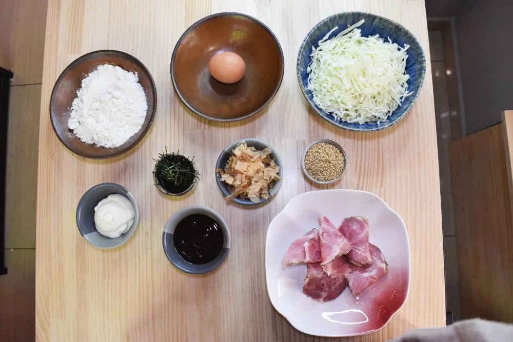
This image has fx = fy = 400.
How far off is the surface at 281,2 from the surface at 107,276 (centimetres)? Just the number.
50.5
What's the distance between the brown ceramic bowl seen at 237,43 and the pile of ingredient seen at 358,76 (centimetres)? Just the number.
19.6
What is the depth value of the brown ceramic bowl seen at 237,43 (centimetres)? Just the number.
63.5
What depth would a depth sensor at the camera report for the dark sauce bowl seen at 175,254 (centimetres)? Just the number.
57.9
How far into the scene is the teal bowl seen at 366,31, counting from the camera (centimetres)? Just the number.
61.4
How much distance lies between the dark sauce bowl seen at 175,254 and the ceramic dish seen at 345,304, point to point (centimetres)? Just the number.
26.0
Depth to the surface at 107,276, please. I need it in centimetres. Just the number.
61.0
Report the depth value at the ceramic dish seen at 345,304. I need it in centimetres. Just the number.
58.8
